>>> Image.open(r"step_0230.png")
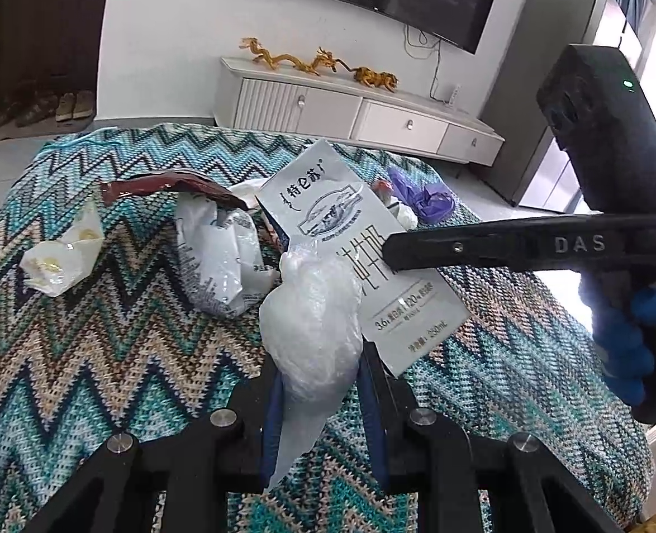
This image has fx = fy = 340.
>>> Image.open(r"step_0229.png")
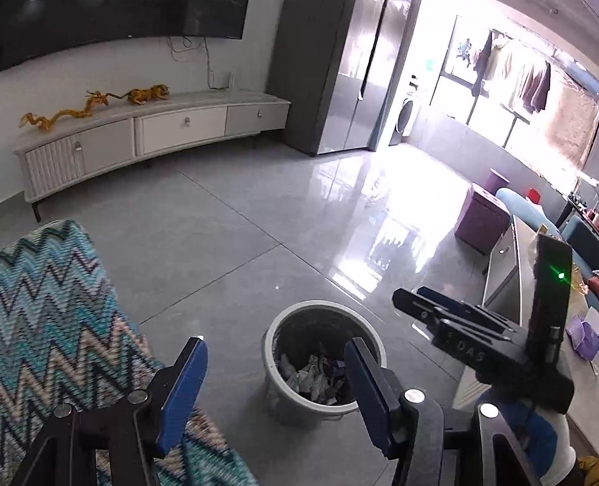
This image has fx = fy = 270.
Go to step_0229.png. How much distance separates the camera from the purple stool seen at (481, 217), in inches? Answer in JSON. {"result_in": 58.3}
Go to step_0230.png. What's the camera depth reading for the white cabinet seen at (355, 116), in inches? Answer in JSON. {"result_in": 60.1}
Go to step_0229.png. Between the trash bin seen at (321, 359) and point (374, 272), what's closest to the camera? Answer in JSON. {"result": "trash bin seen at (321, 359)"}
